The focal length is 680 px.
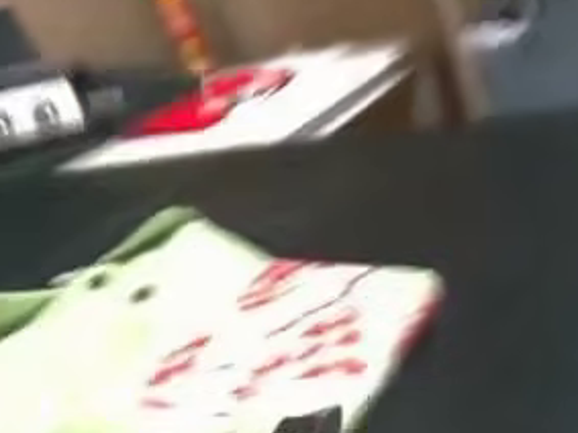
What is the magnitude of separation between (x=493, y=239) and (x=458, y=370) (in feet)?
0.538

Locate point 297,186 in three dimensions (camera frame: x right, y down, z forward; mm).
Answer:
(11, -30, 704)

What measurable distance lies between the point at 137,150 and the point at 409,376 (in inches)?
32.08

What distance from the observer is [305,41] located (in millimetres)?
1631

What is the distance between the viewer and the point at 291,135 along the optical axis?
1059mm

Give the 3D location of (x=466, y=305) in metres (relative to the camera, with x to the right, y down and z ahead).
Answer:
(0.111, 0.055, 0.408)

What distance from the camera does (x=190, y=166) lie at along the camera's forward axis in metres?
0.886

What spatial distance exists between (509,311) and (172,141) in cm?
80.8

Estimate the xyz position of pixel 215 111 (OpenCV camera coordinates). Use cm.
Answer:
(-11.6, -17.6, 120.7)

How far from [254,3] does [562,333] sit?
55.56 inches

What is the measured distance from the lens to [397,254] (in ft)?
1.644

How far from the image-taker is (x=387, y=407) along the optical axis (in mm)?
335

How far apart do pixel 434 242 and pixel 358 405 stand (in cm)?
20.3

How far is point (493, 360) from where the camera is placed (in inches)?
13.60

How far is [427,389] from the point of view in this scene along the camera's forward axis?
338 millimetres

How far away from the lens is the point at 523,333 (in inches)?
14.25

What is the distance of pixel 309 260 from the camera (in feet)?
1.739
